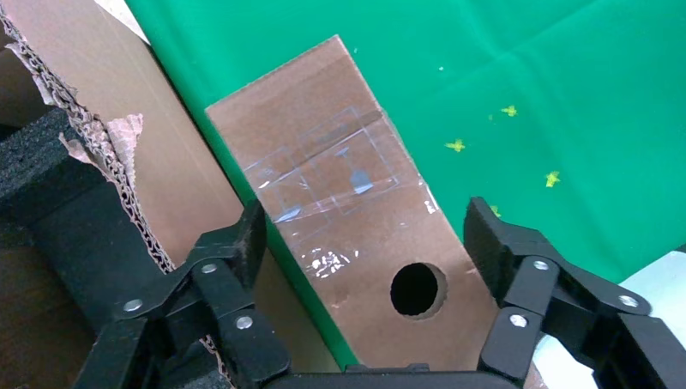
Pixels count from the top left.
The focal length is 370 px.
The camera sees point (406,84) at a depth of 36.4 centimeters.
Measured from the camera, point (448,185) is 37.7 centimeters away.
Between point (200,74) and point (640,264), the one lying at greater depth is point (640,264).
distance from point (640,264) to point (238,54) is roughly 47.3 centimeters
